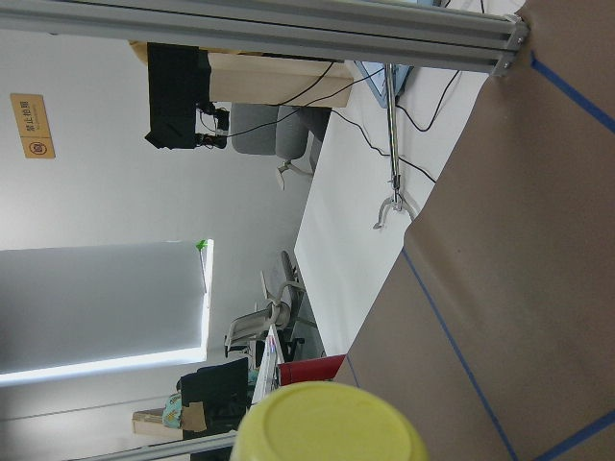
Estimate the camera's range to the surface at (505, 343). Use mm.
approx. 601 millimetres

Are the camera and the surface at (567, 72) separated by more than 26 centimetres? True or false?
true

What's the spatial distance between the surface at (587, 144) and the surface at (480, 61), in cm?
approx. 16.2 centimetres

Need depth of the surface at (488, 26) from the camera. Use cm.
approx. 51.5 centimetres

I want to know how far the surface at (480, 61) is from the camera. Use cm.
approx. 54.8 centimetres

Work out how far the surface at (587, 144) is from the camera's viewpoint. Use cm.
approx. 47.4 centimetres

